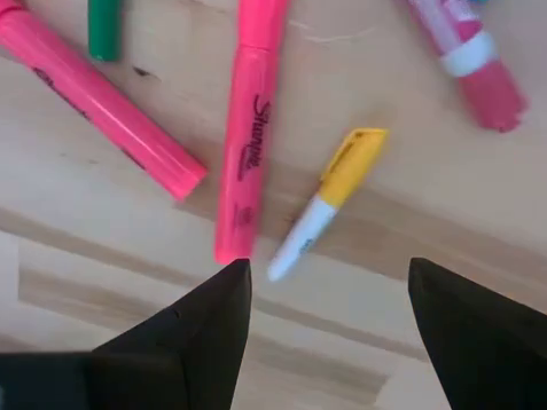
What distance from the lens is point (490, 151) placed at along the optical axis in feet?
0.486

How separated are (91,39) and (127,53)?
1.3 cm

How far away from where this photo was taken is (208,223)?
0.180 metres

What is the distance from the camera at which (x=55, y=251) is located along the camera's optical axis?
0.645 feet

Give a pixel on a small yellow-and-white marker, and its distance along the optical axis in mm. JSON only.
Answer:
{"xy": [328, 203], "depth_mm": 158}

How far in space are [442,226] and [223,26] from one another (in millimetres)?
123

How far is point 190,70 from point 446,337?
131 millimetres

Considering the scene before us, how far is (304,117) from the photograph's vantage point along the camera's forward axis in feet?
0.504

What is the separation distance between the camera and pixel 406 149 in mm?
151

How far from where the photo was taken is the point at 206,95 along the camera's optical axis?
155 mm

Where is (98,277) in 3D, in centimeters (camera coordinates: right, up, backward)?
(-9.2, -3.8, -19.9)

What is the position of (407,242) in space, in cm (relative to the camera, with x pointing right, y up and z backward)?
(6.1, -1.7, -16.5)

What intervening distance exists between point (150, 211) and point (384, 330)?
5.11 inches

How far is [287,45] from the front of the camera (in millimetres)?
144

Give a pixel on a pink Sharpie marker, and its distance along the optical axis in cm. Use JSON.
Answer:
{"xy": [245, 136], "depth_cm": 14.7}

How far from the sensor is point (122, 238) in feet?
0.618

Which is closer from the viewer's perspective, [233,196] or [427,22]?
[427,22]

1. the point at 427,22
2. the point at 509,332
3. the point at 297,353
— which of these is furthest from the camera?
the point at 297,353

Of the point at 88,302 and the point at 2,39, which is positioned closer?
the point at 2,39
